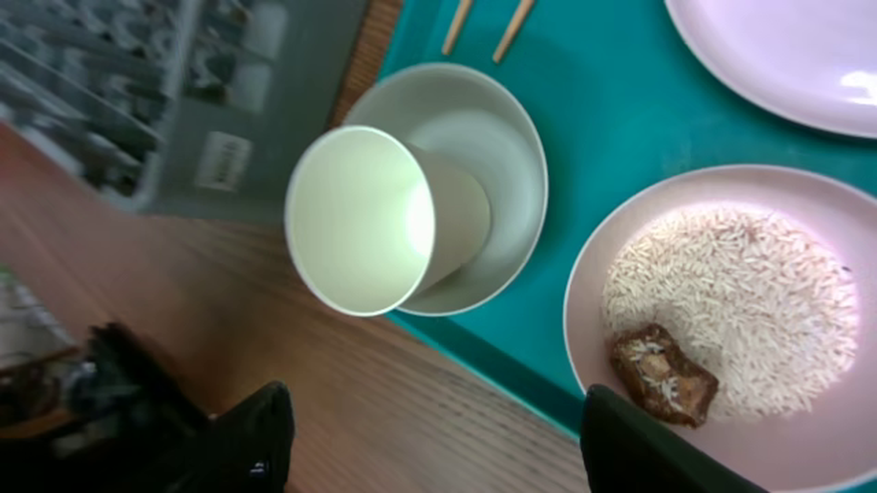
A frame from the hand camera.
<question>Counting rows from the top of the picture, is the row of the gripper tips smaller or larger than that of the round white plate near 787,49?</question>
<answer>Larger.</answer>
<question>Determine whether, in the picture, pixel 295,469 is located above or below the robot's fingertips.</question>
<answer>Below.</answer>
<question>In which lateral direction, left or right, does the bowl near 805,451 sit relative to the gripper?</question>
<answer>Right.</answer>
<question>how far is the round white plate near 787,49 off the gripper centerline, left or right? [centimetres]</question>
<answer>14.4cm right.</answer>
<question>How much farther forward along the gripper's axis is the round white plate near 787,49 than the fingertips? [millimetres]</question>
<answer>127mm.</answer>
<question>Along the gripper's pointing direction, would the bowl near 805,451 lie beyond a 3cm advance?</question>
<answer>Yes.</answer>
